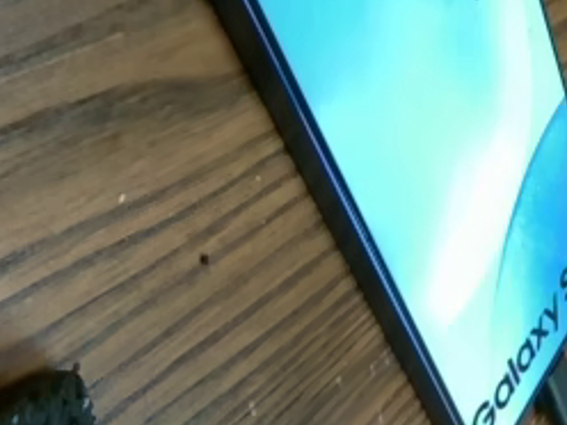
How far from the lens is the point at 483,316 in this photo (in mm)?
157

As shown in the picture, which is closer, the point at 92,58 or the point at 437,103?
the point at 92,58

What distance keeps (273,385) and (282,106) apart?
4.7cm

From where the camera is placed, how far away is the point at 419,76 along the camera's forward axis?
133 millimetres

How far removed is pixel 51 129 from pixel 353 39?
4.8cm

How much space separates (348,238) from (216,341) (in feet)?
0.094

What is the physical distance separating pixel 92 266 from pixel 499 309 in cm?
9.1

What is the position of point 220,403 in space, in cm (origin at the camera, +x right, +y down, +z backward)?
(-0.9, 3.0, -12.4)

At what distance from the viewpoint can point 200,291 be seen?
119mm

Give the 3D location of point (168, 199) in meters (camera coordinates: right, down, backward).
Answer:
(-0.016, -0.002, -0.113)

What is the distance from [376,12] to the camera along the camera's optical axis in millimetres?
124

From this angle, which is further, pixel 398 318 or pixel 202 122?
pixel 398 318

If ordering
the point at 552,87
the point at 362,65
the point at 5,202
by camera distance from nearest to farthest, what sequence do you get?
1. the point at 5,202
2. the point at 362,65
3. the point at 552,87

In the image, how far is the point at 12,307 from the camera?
3.97 inches

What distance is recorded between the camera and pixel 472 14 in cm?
14.1

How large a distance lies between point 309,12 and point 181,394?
61mm

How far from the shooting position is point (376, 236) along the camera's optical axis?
0.132 m

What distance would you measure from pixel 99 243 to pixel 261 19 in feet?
0.126

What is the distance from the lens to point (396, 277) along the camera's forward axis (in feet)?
0.451

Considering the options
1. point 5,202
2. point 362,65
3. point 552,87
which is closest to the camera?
point 5,202

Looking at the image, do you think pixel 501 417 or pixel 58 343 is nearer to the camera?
pixel 58 343

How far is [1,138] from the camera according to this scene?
0.097m

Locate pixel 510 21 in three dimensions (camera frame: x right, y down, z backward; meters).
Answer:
(0.048, -0.040, -0.150)
